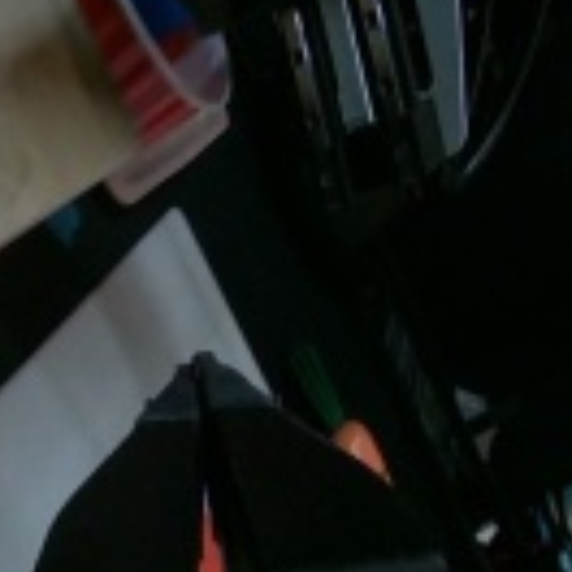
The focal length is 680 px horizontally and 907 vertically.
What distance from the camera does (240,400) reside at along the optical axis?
0.392 ft

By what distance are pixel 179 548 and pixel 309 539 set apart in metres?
0.015

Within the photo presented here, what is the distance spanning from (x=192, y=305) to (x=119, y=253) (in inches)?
2.23

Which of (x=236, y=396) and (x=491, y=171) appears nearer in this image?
(x=236, y=396)

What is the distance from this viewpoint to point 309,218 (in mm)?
571

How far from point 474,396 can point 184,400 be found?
73.9 cm

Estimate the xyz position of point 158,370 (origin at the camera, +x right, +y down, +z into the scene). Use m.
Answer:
(-0.064, 0.032, 0.335)

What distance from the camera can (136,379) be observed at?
0.319 metres

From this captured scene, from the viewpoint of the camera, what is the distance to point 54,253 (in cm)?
30.1

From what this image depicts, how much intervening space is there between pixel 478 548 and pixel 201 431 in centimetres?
61.7

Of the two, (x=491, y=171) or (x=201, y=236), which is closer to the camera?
(x=201, y=236)

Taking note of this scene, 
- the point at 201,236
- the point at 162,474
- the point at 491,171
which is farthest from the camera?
the point at 491,171

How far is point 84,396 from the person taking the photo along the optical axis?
284 millimetres

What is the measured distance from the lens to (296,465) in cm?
9.8

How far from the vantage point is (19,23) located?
6.94 inches

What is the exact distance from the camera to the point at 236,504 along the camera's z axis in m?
0.102

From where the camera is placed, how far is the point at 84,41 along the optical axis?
203mm

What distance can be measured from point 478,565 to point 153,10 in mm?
523

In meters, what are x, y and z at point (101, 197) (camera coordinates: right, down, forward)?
(-0.098, -0.035, 0.350)

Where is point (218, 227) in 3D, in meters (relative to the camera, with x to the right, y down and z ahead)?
(-0.046, -0.030, 0.456)

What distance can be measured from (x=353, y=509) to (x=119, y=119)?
145 mm

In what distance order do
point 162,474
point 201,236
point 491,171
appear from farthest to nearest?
point 491,171 > point 201,236 > point 162,474
